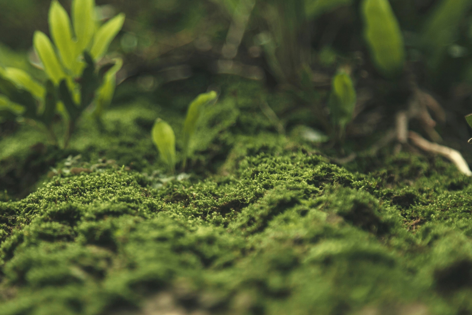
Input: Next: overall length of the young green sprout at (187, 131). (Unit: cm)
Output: 3.6
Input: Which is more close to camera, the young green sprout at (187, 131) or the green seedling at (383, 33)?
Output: young green sprout
